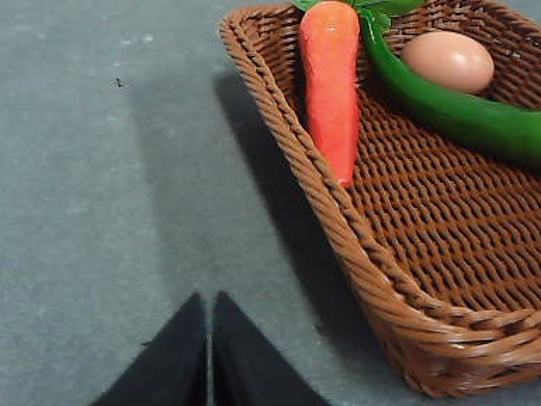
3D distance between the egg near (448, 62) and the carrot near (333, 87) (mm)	91
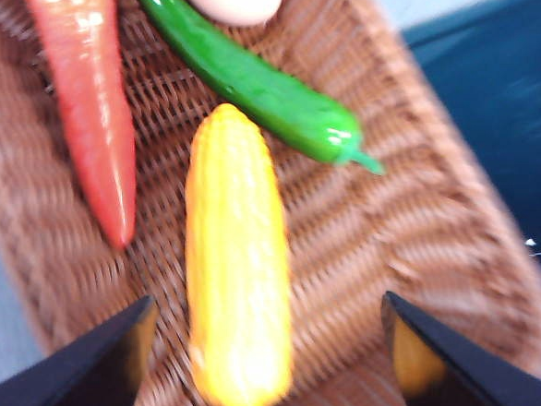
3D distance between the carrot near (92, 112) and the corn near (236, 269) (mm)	101
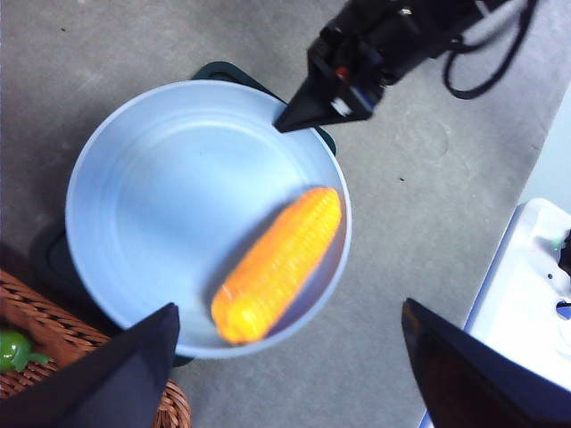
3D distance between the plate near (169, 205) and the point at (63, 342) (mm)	125
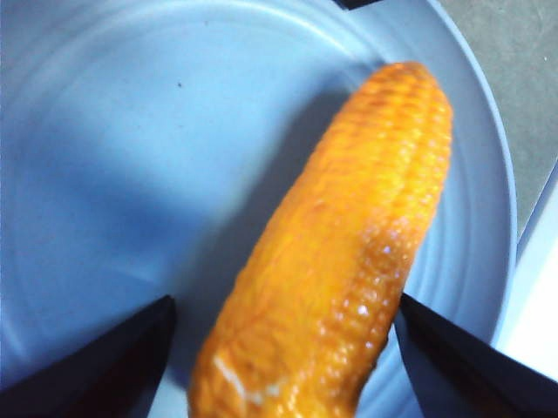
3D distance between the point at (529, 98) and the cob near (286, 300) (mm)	305
